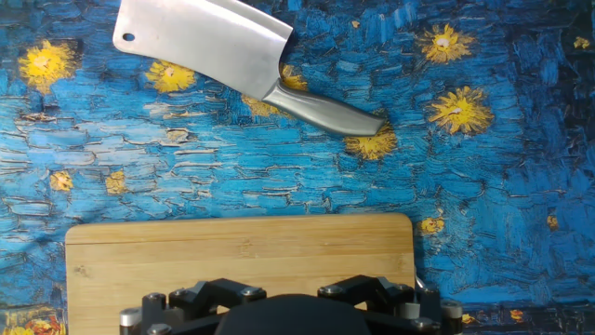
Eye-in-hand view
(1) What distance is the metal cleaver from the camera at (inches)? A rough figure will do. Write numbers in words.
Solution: Sixteen inches
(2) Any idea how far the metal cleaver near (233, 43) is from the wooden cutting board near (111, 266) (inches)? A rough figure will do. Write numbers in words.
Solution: Ten inches
